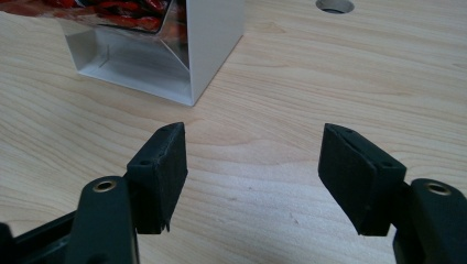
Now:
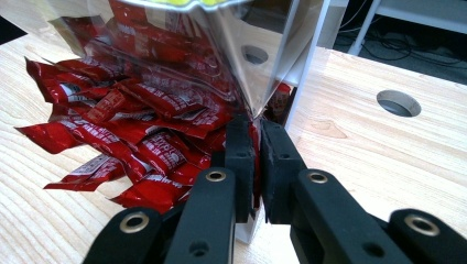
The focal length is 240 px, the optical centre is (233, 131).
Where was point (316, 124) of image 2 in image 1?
[258, 26]
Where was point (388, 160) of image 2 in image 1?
[319, 43]
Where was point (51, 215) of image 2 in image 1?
[20, 108]
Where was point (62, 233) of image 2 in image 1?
[31, 118]
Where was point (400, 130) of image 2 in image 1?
[333, 23]
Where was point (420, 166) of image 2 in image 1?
[346, 45]
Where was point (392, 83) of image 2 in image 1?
out of view
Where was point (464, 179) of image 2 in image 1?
[381, 50]
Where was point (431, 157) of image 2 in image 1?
[357, 38]
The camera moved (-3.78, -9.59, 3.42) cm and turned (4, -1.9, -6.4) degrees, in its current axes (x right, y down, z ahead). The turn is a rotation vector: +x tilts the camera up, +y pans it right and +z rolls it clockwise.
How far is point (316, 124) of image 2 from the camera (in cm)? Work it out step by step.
Same point in image 1: (258, 26)
Lens distortion: small
With the camera's turn undone = (258, 26) rotated by (-4, 1.9, 6.4) degrees = (276, 49)
Shift in y = 49 - 124 = -75 px
Pixels from centre = 49 - 131 = -82 px
Depth = (focal length * move down - pixels from centre * move ahead) / shift = (240 * (-9.59) - (-82) * 3.42) / (-75) = (-2301.6 - (-280.44)) / (-75) = -2021.16 / (-75) = 26.9 cm
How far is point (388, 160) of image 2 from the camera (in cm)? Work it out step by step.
Same point in image 1: (319, 43)
Lens distortion: small
With the camera's turn undone = (319, 43) rotated by (-4, 1.9, 6.4) degrees = (334, 71)
Shift in y = 71 - 160 = -89 px
Pixels from centre = 71 - 131 = -60 px
Depth = (focal length * move down - pixels from centre * move ahead) / shift = (240 * (-9.59) - (-60) * 3.42) / (-89) = (-2301.6 - (-205.2)) / (-89) = -2096.4 / (-89) = 23.6 cm
